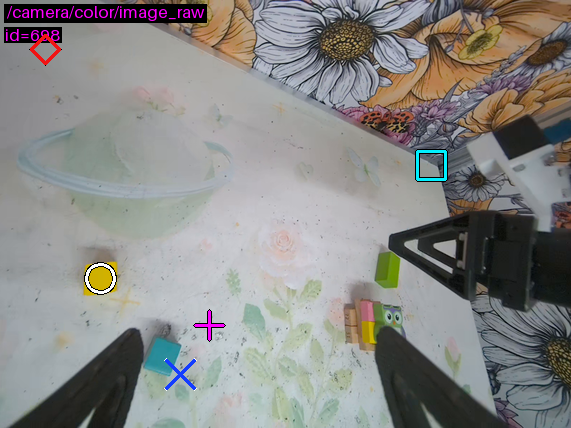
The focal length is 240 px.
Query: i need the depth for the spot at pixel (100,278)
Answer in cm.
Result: about 24.5 cm
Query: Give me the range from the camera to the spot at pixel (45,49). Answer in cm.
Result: about 29.6 cm
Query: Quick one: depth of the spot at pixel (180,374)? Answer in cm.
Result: about 28.8 cm
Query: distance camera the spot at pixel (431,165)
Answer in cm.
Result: about 79.3 cm
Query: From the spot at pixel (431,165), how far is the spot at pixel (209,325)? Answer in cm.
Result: about 77.7 cm
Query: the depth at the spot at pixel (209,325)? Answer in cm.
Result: about 32.0 cm
